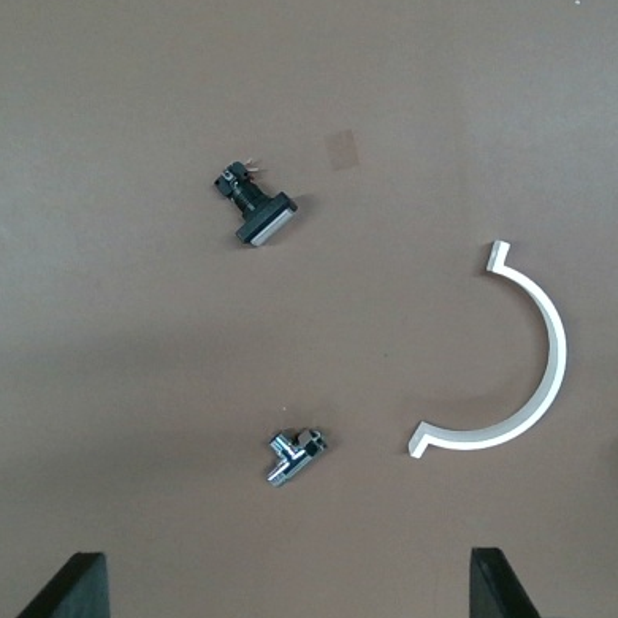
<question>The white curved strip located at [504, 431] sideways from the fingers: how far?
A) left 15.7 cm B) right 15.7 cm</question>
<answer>B</answer>
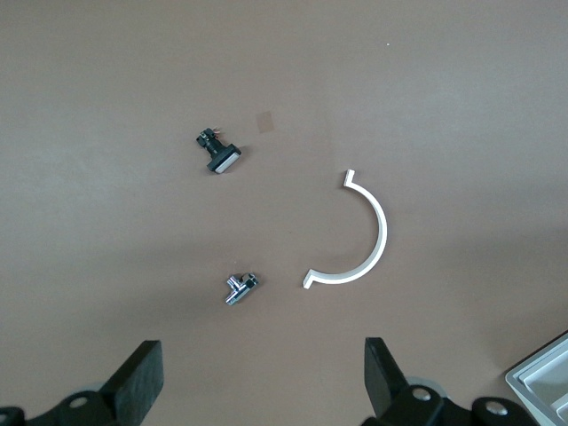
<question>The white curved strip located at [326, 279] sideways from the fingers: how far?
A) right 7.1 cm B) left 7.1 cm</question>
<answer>A</answer>
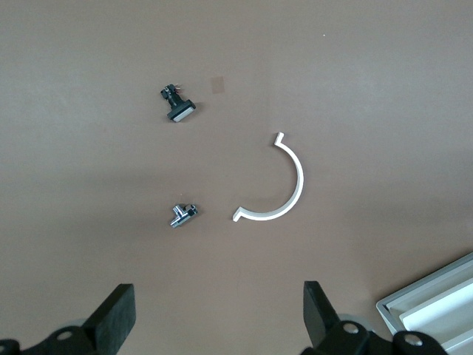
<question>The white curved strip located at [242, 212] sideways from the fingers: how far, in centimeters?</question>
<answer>Right 1.6 cm.</answer>
